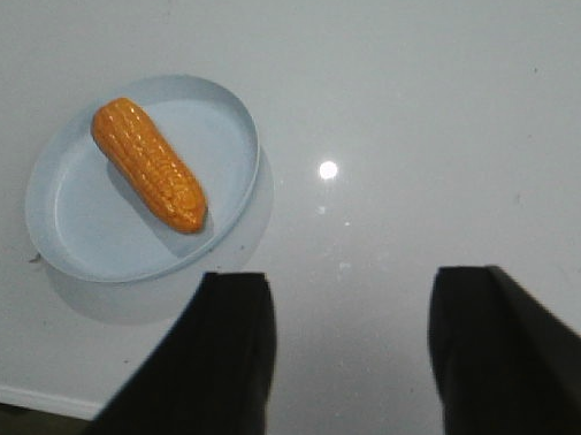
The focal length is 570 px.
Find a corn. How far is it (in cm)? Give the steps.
Position in the image: (124, 131)
Endpoints: (131, 183), (173, 150)
Span in pixels = √((173 - 131)² + (183 - 150)²) = 53 px
Actual span ≈ 3.8 cm
Distance = focal length × actual span / span in pixels = 570 × 3.8 / 53 = 40.9 cm
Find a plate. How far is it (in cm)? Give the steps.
Position in the image: (93, 229)
Endpoints: (31, 237), (254, 126)
Span in pixels = √((254 - 31)² + (237 - 126)²) = 249 px
Actual span ≈ 18.3 cm
Distance = focal length × actual span / span in pixels = 570 × 18.3 / 249 = 41.9 cm
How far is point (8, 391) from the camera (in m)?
0.38
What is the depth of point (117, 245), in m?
0.42
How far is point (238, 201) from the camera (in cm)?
42.9
